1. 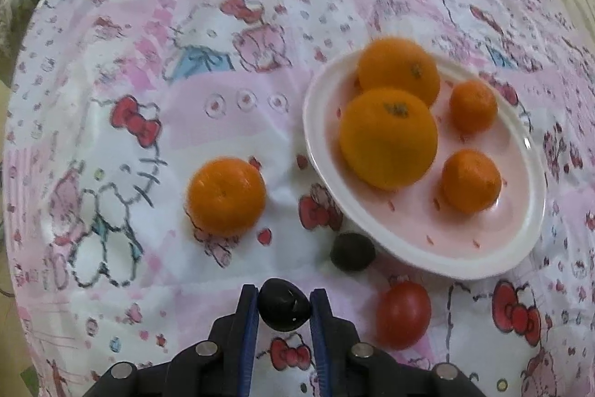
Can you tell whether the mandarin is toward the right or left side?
right

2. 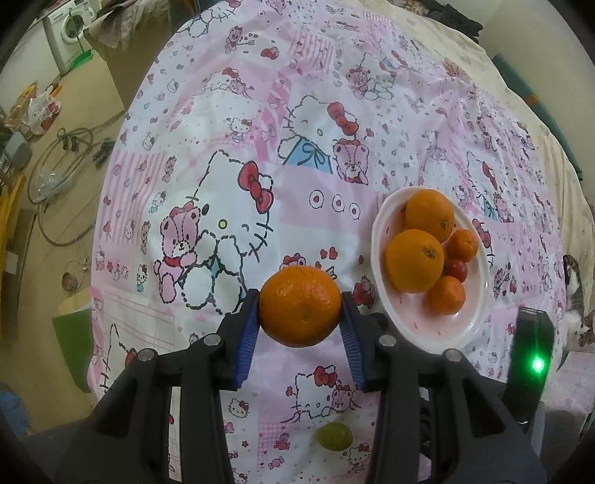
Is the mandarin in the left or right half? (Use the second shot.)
right

